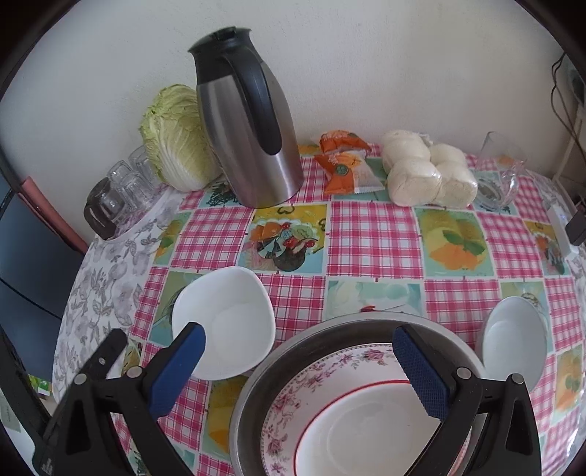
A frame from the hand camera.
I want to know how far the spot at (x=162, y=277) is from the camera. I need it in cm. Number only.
31.2
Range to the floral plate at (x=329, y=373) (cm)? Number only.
17.0
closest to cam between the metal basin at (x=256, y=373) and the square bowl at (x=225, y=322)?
metal basin
